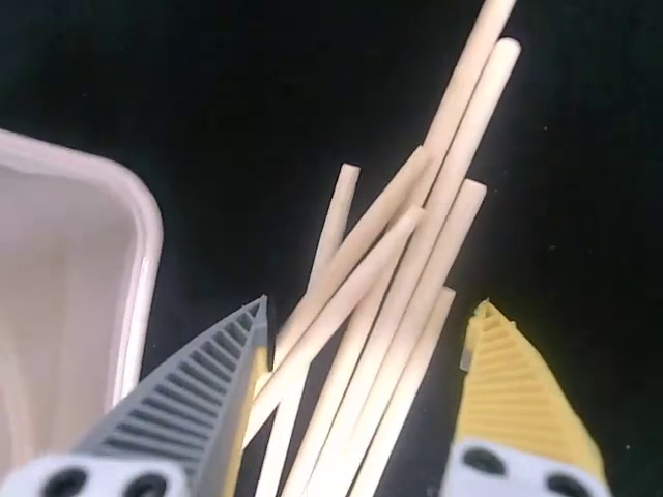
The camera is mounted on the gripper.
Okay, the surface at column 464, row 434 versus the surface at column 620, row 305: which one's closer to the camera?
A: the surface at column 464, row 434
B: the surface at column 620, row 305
A: the surface at column 464, row 434
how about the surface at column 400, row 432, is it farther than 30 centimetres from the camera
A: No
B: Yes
A: No
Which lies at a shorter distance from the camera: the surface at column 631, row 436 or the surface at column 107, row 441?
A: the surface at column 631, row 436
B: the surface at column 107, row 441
B: the surface at column 107, row 441
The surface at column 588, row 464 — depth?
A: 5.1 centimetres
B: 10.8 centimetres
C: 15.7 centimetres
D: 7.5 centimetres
D: 7.5 centimetres
